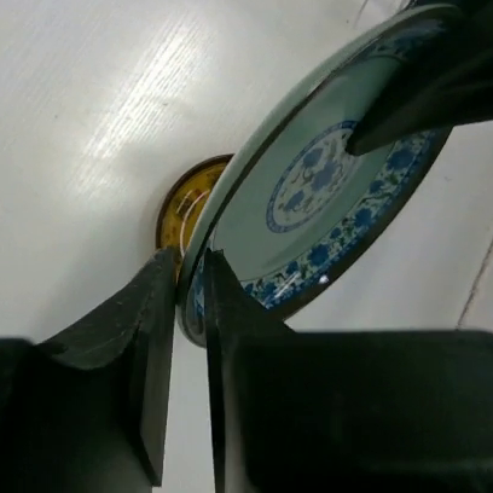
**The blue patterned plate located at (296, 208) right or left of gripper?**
right

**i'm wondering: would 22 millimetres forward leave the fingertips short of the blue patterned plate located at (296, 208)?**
yes

